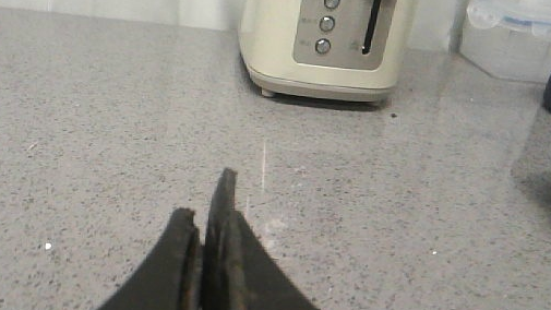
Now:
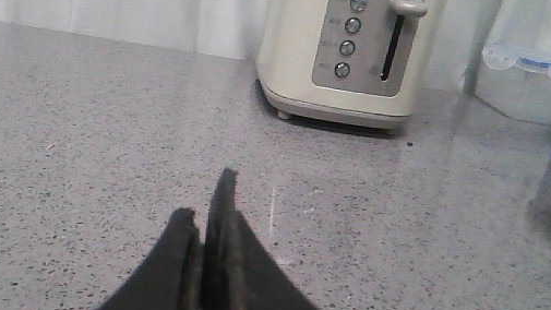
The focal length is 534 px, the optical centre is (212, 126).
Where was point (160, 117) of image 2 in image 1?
[143, 103]
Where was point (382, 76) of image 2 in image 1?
[363, 50]
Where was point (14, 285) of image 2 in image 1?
[1, 302]
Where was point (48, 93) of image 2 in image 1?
[28, 84]
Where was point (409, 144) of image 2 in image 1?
[393, 116]
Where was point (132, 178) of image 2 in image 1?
[115, 175]
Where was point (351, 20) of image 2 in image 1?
out of view
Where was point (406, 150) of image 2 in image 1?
[389, 122]
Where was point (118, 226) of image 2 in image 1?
[102, 230]
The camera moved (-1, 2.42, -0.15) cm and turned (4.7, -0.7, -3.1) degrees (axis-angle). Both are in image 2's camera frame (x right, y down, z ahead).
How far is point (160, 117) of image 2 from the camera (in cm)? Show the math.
Same point in image 1: (143, 103)
Lens distortion: small
Without the rotation = (143, 103) rotated by (-4.7, 0.7, 3.1) degrees = (150, 143)
Shift in y = 143 − 117 = 26 px
Pixels from centre = 143 − 126 = 17 px
Depth = (focal length × move down − pixels from centre × move ahead) ÷ shift = (534 × 2.42 − 17 × (-0.15)) ÷ 26 = (1292.28 − (-2.55)) ÷ 26 = 1294.83 ÷ 26 = 49.8 cm
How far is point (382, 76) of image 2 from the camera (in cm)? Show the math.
Same point in image 1: (363, 50)
Lens distortion: small
Without the rotation = (363, 50) rotated by (-4.7, 0.7, 3.1) degrees = (372, 102)
Shift in y = 102 − 76 = 26 px
Pixels from centre = 102 − 126 = -24 px
Depth = (focal length × move down − pixels from centre × move ahead) ÷ shift = (534 × 2.42 − (-24) × (-0.15)) ÷ 26 = (1292.28 − 3.6) ÷ 26 = 1288.68 ÷ 26 = 49.6 cm
